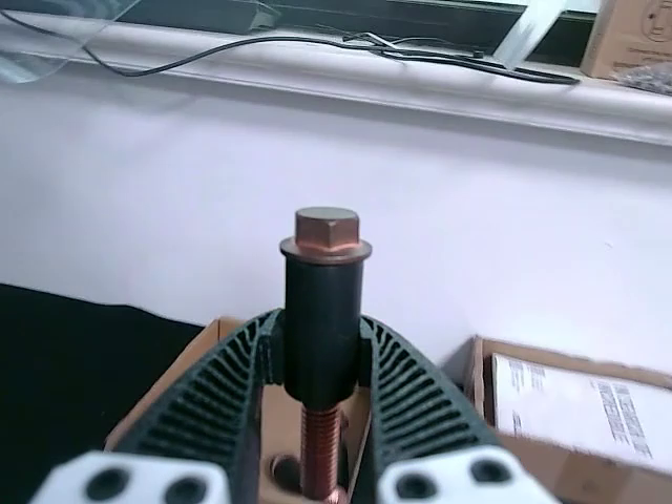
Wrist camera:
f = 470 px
Prompt: What distance separates the wall at (159,179) from the camera? Reply in plain English.
Response: I'd say 41.9 cm.

Prompt: At what distance from the camera does point (636,75) appear? Reply in plain English.
Response: 30.4 cm from the camera.

Prompt: How much distance separates the camera from point (464,300)? Reply in plain English.
Response: 40.6 cm or so.

Prompt: Camera-to-point (324,302) range? Reply in plain English.
Response: Looks like 11.1 cm.

Prompt: From the camera, how far is point (295,350)? Reply in plain English.
Response: About 11.8 cm from the camera.

Prompt: What's the length of the vector from the wall at (159,179) to point (636,75)? Reply in plain English.
Response: Around 37.4 cm.

Prompt: How far away does point (81,420) sit from the point where this was shot? Reply in plain English.
Response: It's roughly 35.6 cm from the lens.

Prompt: is point (552,308) further away than 30 cm from cam
(Y/N)
Response: Y

